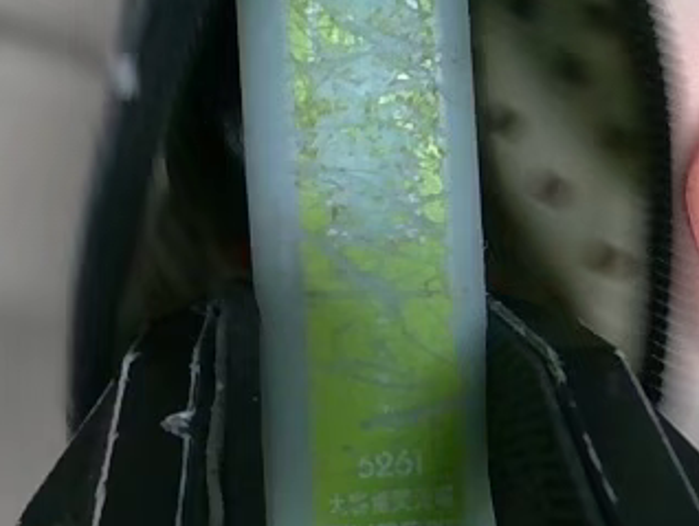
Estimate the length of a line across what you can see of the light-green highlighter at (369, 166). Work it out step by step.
Physical size ≈ 2.3 cm
Edge pixels: (245, 173), (477, 160)
Apparent size = √((477 − 245)² + (173 − 160)²) = 232 px
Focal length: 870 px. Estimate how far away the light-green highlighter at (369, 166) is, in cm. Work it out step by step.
Depth = focal length × physical size ÷ apparent size = 870 × 2.3 ÷ 232 = 8.6 cm
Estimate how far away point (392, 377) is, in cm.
8.8
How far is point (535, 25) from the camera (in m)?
0.104
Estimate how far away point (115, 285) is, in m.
0.096
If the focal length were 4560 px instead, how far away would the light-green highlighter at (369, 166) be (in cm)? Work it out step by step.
Depth = focal length × physical size ÷ apparent size = 4560 × 2.3 ÷ 232 = 45.2 cm
